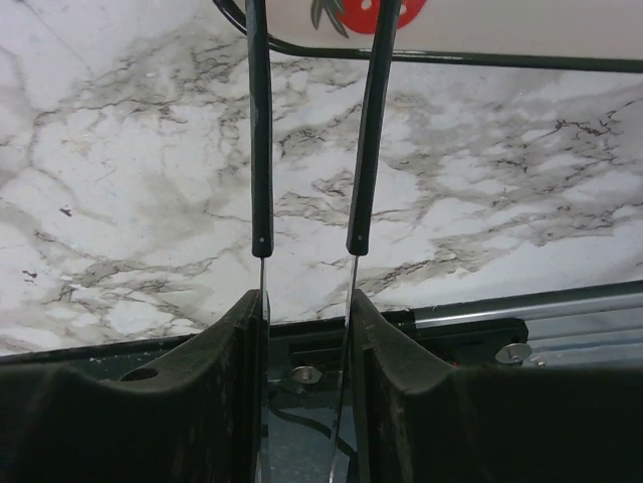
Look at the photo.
deeper object, the surface at [265, 160] vs the surface at [587, 354]:
the surface at [587, 354]
farther from camera (the surface at [155, 347] vs the surface at [216, 407]):
the surface at [155, 347]
range the surface at [265, 160] to the surface at [394, 177]:
126 mm
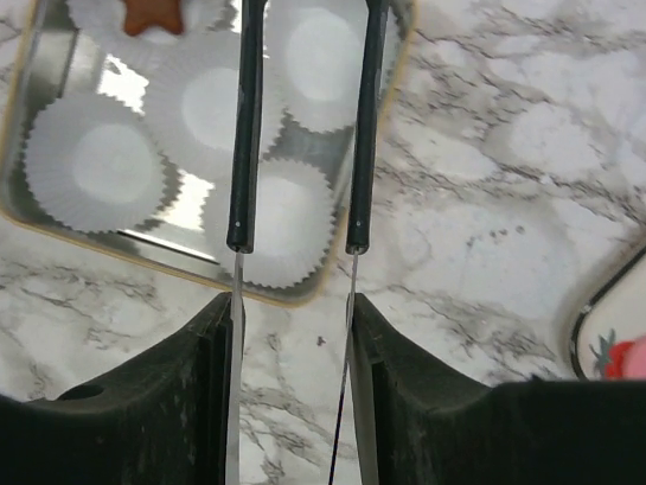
deeper object, the surface at [283, 464] vs the surface at [449, 416]:
the surface at [283, 464]
range the surface at [597, 304] to the surface at [2, 463]:
354 mm
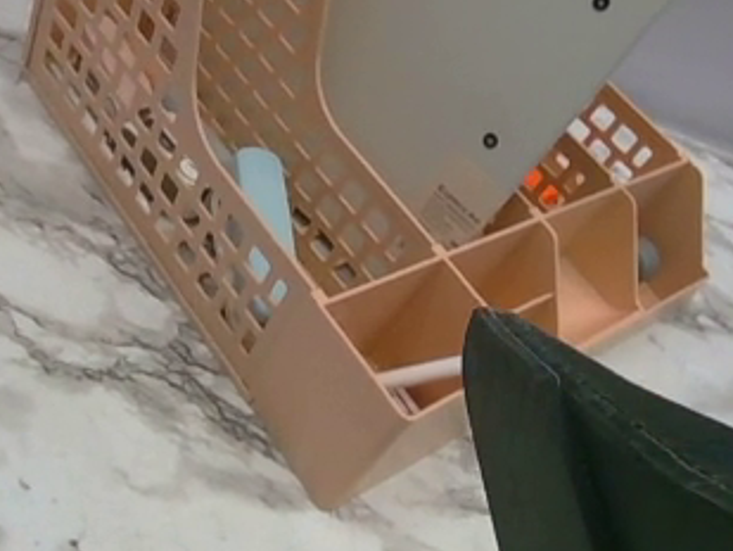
deeper object, the surface at [200, 533] vs the surface at [366, 343]:
the surface at [366, 343]
range the surface at [200, 533] to the surface at [366, 343]:
131 mm
